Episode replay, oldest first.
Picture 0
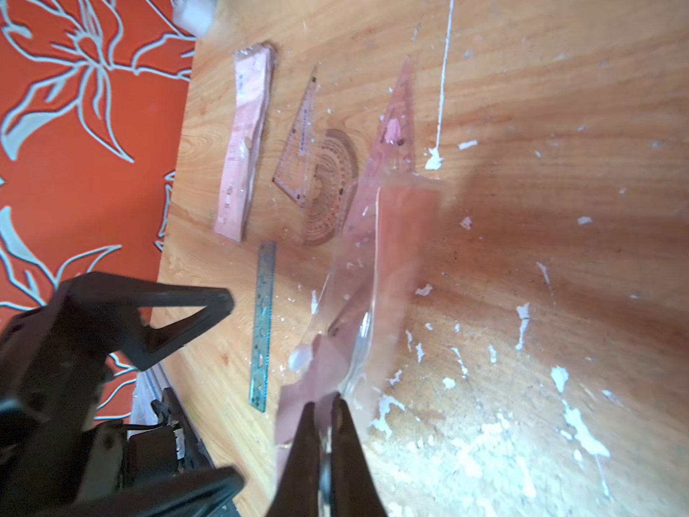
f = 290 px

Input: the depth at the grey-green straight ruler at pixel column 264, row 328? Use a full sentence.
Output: Relative to the camera, the grey-green straight ruler at pixel column 264, row 328 sits at a depth of 29.9 cm.
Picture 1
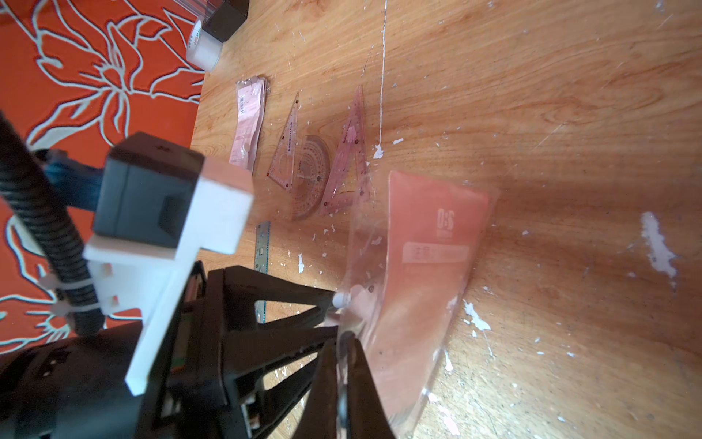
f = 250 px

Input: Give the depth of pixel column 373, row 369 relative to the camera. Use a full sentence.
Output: From the lens, pixel column 373, row 369 is about 16.3 cm away.
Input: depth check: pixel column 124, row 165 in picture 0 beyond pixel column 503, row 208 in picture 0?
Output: Yep.
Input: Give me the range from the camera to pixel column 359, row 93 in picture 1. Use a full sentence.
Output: The camera sees pixel column 359, row 93 in picture 1 at a depth of 26.0 cm.
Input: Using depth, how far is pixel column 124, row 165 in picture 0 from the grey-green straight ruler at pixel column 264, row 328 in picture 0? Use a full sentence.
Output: The direct distance between pixel column 124, row 165 in picture 0 and the grey-green straight ruler at pixel column 264, row 328 in picture 0 works out to 49.0 cm.
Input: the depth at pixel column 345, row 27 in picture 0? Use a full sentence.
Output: The depth of pixel column 345, row 27 in picture 0 is 25.7 cm.
